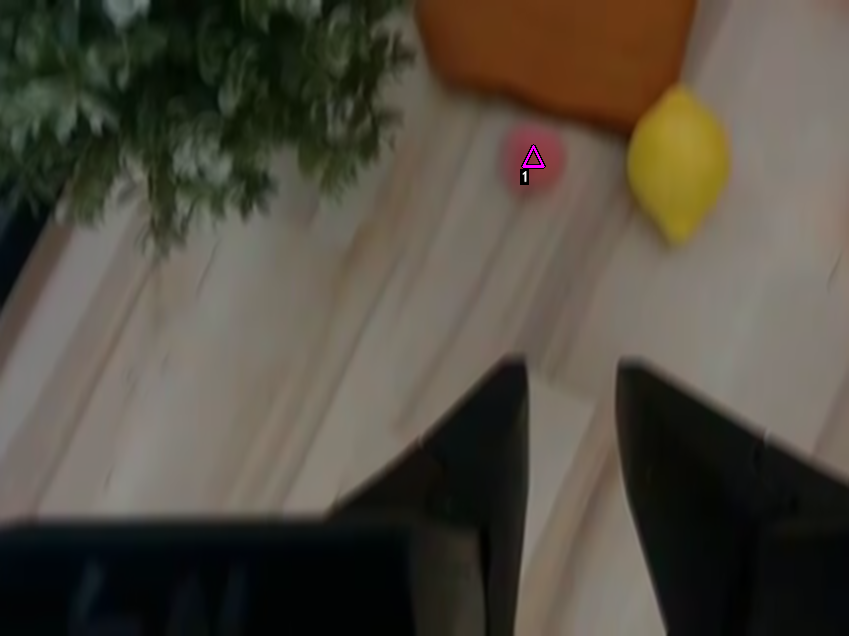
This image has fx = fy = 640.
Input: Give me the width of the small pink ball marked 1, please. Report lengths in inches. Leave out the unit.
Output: 1.1
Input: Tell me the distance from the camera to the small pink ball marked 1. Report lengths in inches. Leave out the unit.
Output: 11.3
